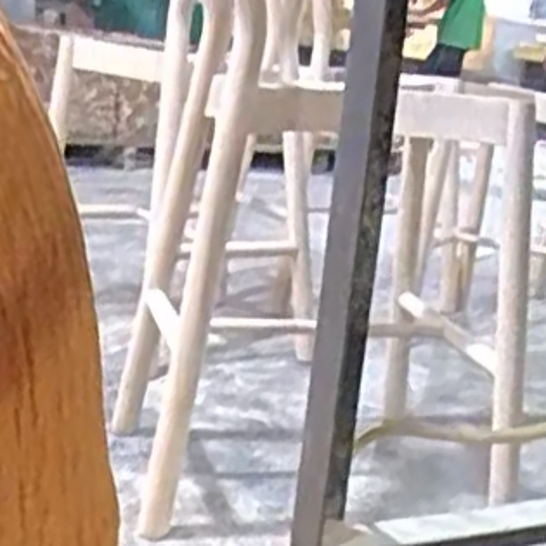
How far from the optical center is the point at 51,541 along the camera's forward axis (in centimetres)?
27.9

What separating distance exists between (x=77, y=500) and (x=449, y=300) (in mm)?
2418

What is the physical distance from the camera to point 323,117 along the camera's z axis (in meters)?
1.329

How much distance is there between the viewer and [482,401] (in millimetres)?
2023

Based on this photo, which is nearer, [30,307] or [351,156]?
[30,307]

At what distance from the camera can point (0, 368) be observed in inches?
10.02

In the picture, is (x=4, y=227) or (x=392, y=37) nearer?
(x=4, y=227)

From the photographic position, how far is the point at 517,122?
1.322m

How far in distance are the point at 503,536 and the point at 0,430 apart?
84.8 cm

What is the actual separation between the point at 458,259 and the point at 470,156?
0.300 m

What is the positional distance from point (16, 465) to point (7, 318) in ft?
0.125

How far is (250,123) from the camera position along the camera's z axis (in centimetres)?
133.7

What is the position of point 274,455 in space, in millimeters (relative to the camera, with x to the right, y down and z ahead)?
(4, 277, 1649)

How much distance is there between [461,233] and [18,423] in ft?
7.454

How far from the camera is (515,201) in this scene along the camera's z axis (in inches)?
52.31

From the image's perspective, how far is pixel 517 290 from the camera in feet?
4.444

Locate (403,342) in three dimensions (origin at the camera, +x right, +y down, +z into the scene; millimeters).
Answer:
(210, 112, 1731)

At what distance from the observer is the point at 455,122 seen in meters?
1.850

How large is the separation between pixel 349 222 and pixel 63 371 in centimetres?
58.5

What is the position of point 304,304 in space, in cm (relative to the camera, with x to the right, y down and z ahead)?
(5.9, 5.8, 202.9)
